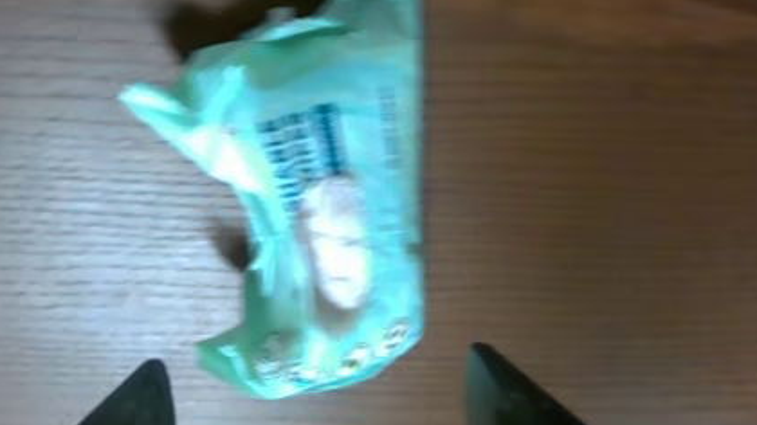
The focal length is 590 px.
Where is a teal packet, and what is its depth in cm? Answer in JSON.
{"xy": [291, 108], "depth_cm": 13.2}
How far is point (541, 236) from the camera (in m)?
0.199
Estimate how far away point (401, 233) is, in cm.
15.2
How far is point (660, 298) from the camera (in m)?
0.217
